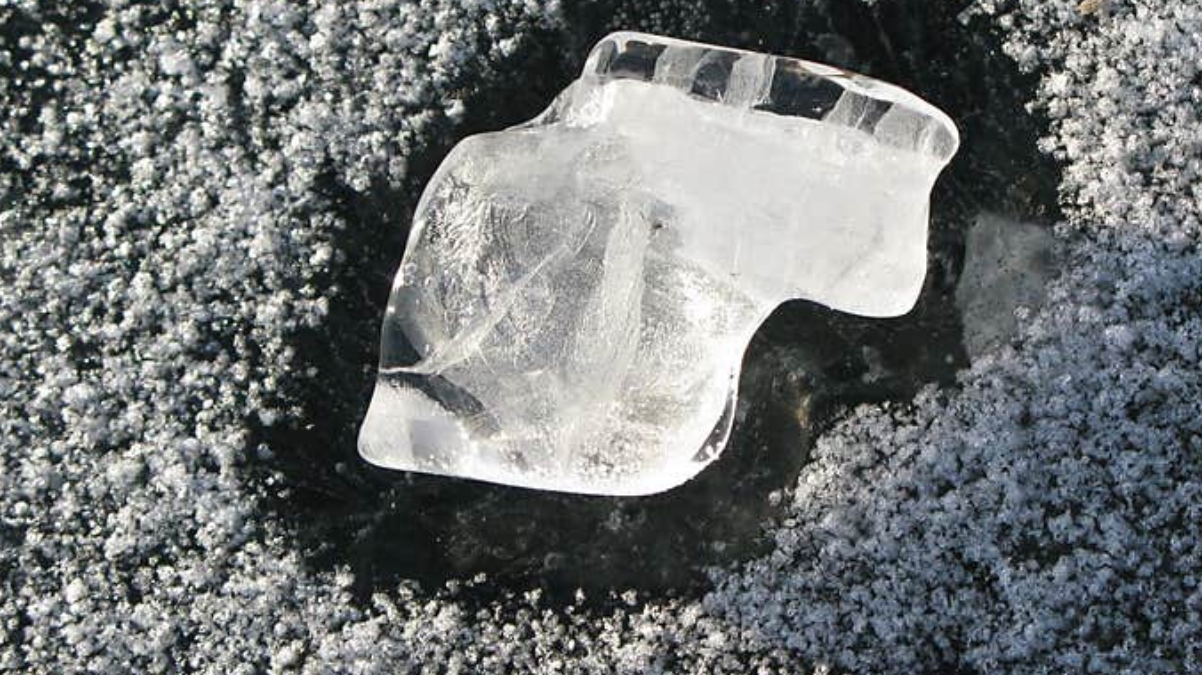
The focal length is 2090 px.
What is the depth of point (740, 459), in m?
0.412
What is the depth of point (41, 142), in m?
0.431
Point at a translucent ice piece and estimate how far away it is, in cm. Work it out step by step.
Pixel: (641, 262)
Edges: (358, 443), (913, 96)
Size in the image = sqrt((913 - 358)**2 + (443 - 96)**2) = 655 px
Real size ~ 12.5 cm
Distance from the camera = focal length * real size / size in the image = 2090 * 12.5 / 655 = 39.9 cm
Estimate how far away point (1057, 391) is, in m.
0.408
